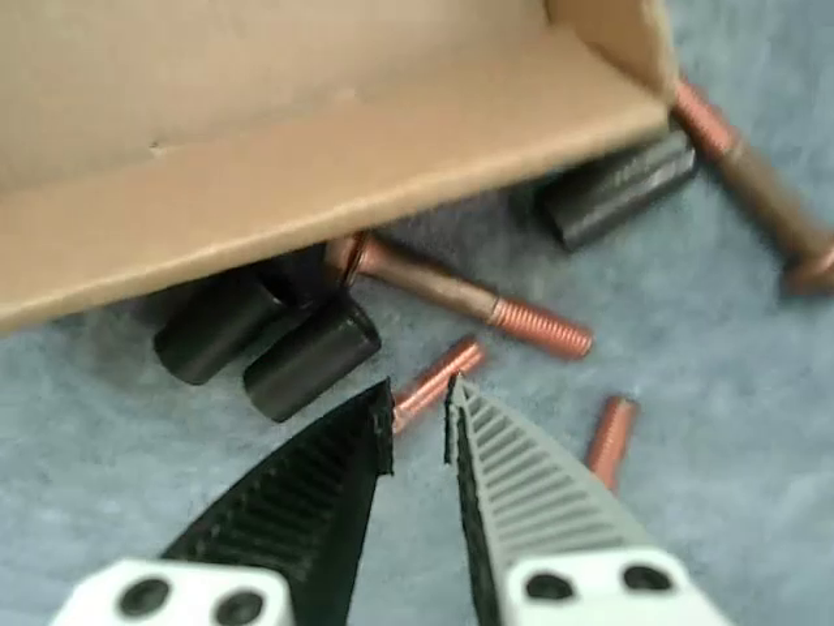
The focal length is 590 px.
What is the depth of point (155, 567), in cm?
7.5
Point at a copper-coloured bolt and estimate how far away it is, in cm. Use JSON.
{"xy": [357, 253], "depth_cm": 14.6}
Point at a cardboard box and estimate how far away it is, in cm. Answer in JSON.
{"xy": [186, 140], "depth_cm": 14.7}
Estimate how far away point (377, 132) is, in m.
0.122
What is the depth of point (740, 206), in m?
0.154
